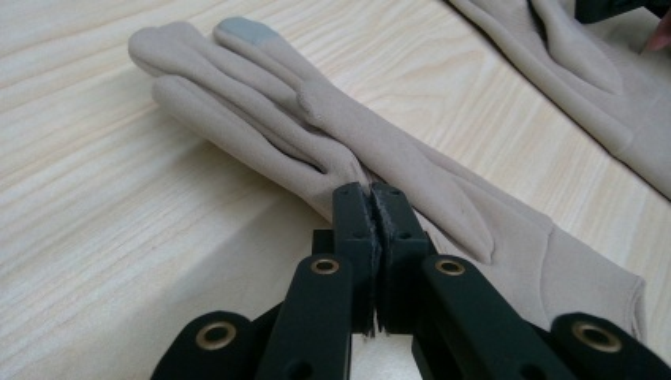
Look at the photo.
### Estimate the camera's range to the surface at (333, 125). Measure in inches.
4.6 inches.

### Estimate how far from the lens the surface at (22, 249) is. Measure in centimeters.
11.1 centimeters.

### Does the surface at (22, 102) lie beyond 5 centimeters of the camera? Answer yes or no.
Yes.

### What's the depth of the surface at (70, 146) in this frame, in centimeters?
12.9 centimeters.

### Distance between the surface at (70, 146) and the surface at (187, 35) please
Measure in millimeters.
62 millimeters.

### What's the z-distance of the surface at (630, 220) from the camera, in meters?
0.190 meters.

